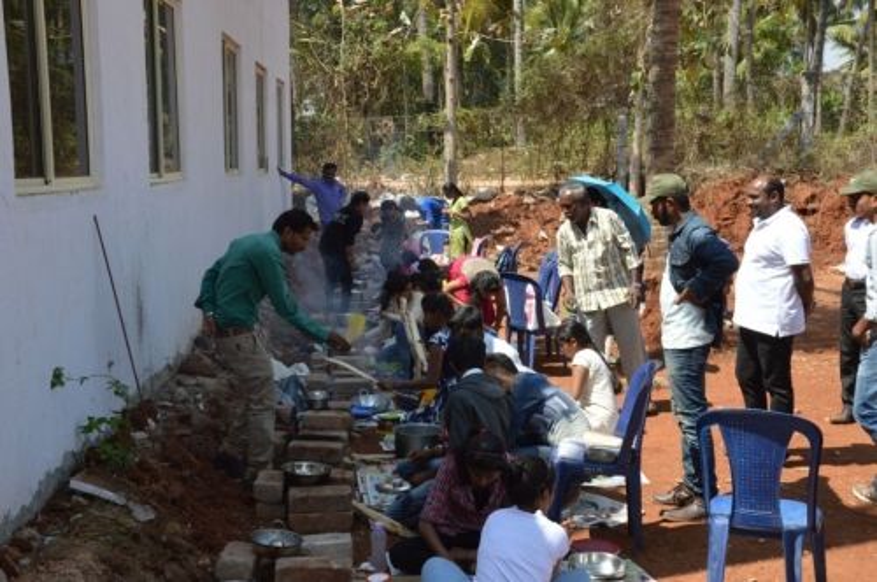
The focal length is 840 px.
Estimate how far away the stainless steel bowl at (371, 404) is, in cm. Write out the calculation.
Edges: (351, 405), (392, 402)
True size ≈ 33.2 cm
Size in pixels = √((392 − 351)² + (405 − 402)²) = 41 px
Distance = focal length × true size / size in pixels = 840 × 33.2 / 41 = 680.2 cm
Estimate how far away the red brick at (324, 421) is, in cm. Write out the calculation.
Edges: (297, 420), (351, 420)
True size ≈ 36.4 cm
Size in pixels = 351 − 297 = 54 px
Distance = focal length × true size / size in pixels = 840 × 36.4 / 54 = 566.2 cm
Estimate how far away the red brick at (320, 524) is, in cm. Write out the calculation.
Edges: (287, 524), (352, 522)
True size ≈ 34.3 cm
Size in pixels = √((352 − 287)² + (524 − 522)²) = 65 px
Distance = focal length × true size / size in pixels = 840 × 34.3 / 65 = 443.3 cm
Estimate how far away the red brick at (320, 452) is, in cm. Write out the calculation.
Edges: (286, 447), (346, 453)
True size ≈ 36.2 cm
Size in pixels = √((346 − 286)² + (453 − 447)²) = 60 px
Distance = focal length × true size / size in pixels = 840 × 36.2 / 60 = 506.8 cm
